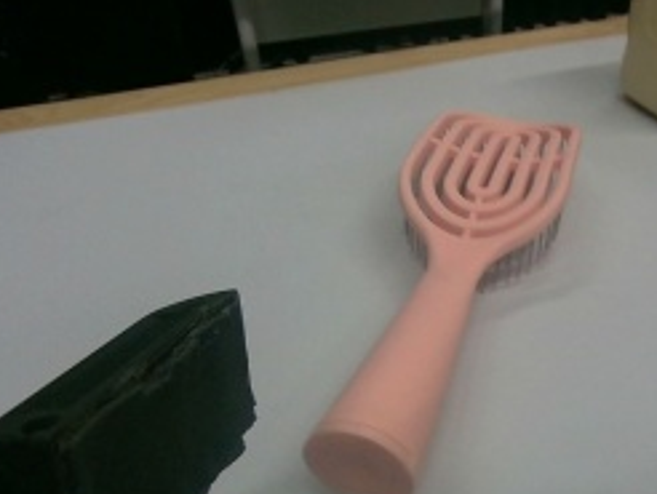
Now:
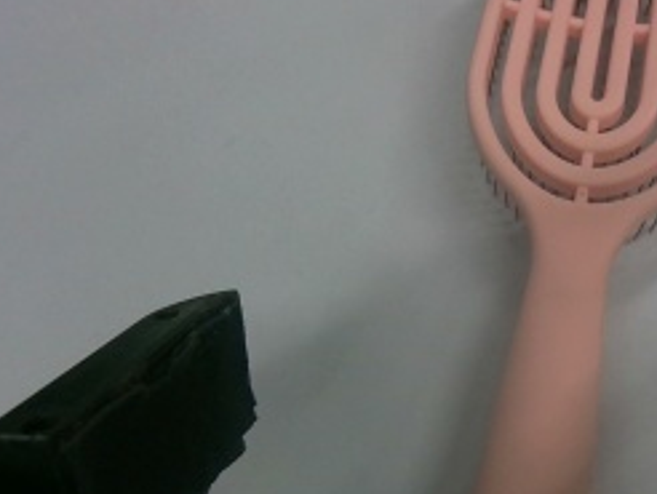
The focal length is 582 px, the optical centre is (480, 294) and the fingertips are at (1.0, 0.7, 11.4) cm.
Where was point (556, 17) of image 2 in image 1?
[463, 150]
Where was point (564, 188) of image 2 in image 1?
[456, 229]
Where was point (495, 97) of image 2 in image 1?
[417, 184]
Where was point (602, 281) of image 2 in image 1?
[474, 278]
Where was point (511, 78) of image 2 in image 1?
[428, 175]
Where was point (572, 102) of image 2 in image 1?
[467, 187]
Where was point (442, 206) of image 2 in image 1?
[372, 262]
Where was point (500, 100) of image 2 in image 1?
[420, 185]
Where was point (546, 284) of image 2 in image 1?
[432, 277]
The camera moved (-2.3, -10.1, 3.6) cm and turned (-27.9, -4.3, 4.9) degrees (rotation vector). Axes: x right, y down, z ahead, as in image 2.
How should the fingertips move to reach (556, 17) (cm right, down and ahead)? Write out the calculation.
Match in image 1: (463, 150)
Lens distortion: small
Corrected for the turn = (463, 150) rotated by (27.9, 4.3, -4.9) degrees = (478, -225)
Shift in y = -225 − 17 = -242 px
Pixels from centre = -225 − 294 = -519 px
Depth = (focal length × move down − pixels from centre × move ahead) / shift = (582 × (-10.1) − (-519) × 3.6) / (-242) = (-5878.2 − (-1868.4)) / (-242) = -4009.8 / (-242) = 16.6 cm
Right of the camera = (x − centre x) × depth / focal length = (556 − 480) × 16.6 / 582 = 2.2 cm
Down from the camera = (y − centre y) × depth / focal length = (17 − 294) × 16.6 / 582 = -7.9 cm
Offset = (right, down, depth) − fingertips = (2.2, -7.9, 16.6) − (1.0, 0.7, 11.4) = (1.2, -8.6, 5.2) cm
Between the fingers? no
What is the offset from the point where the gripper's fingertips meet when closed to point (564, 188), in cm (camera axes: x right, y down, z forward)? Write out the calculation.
Match in image 1: (456, 229)
Lens distortion: small
Corrected for the turn = (456, 229) rotated by (27.9, 4.3, -4.9) degrees = (480, -101)
Shift in y = -101 − 188 = -289 px
Pixels from centre = -101 − 294 = -395 px
Depth = (focal length × move down − pixels from centre × move ahead) / shift = (582 × (-10.1) − (-395) × 3.6) / (-289) = (-5878.2 − (-1422)) / (-289) = -4456.2 / (-289) = 15.4 cm
Right of the camera = (x − centre x) × depth / focal length = (564 − 480) × 15.4 / 582 = 2.2 cm
Down from the camera = (y − centre y) × depth / focal length = (188 − 294) × 15.4 / 582 = -2.8 cm
Offset = (right, down, depth) − fingertips = (2.2, -2.8, 15.4) − (1.0, 0.7, 11.4) = (1.2, -3.5, 4.0) cm
Between the fingers? no
